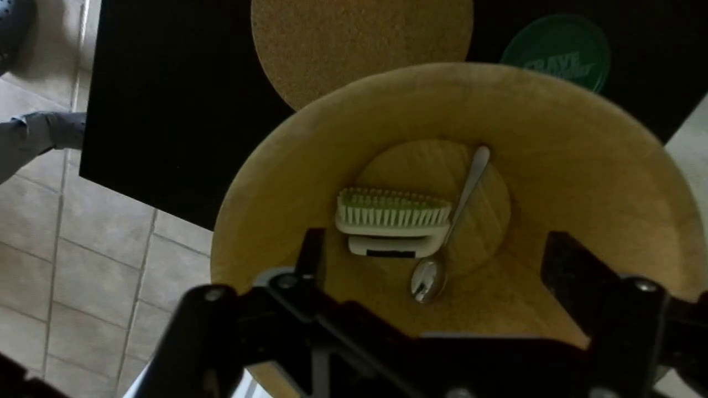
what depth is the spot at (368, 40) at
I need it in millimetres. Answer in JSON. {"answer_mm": 335}
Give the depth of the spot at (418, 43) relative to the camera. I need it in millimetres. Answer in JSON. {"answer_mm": 332}
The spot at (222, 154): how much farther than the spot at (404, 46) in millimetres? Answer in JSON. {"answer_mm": 67}
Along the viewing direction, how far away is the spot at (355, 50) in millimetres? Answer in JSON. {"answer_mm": 340}
